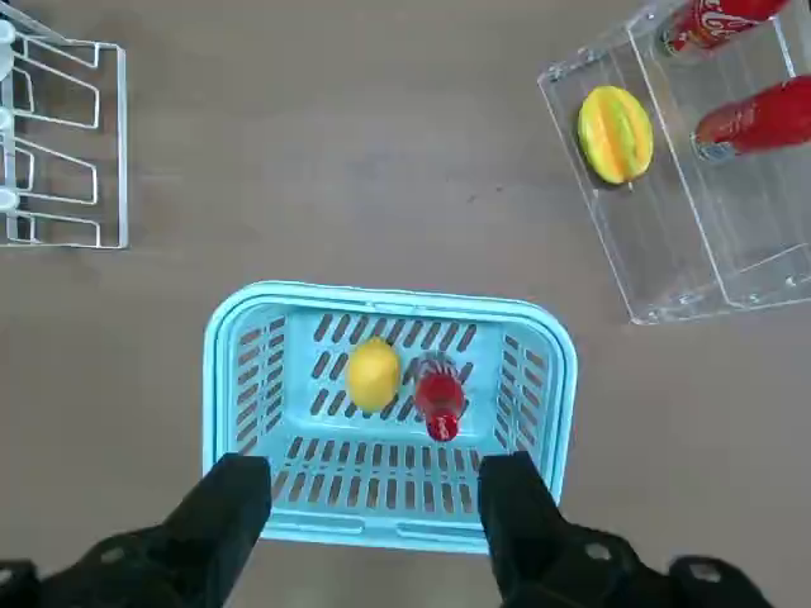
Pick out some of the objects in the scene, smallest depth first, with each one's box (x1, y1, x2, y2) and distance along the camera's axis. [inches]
- red soda bottle: [692, 75, 811, 161], 15.0 in
- red soda bottle: [414, 352, 465, 442], 17.9 in
- yellow lemon: [578, 86, 653, 184], 19.9 in
- yellow lemon: [346, 337, 400, 413], 21.5 in
- blue plastic basket: [203, 282, 577, 552], 21.7 in
- white wire rack: [0, 4, 128, 248], 22.4 in

